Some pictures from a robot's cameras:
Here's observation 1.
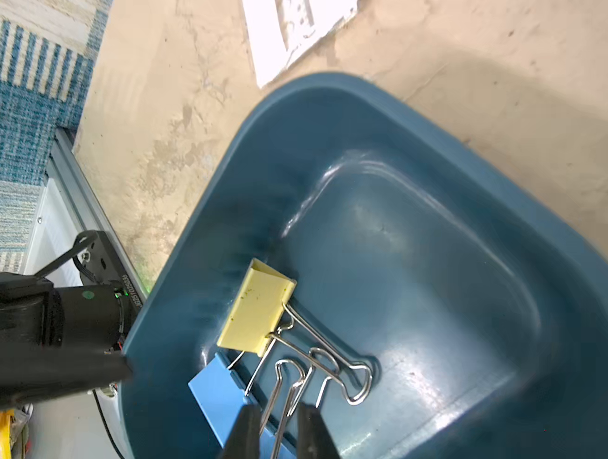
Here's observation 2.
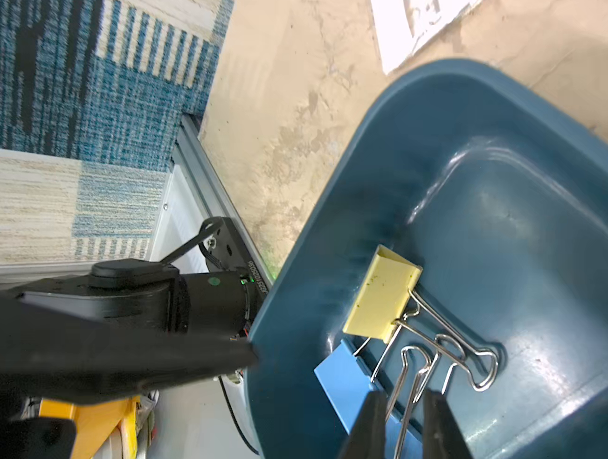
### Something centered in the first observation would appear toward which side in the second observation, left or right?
Right

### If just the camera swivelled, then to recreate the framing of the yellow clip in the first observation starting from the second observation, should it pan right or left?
Right

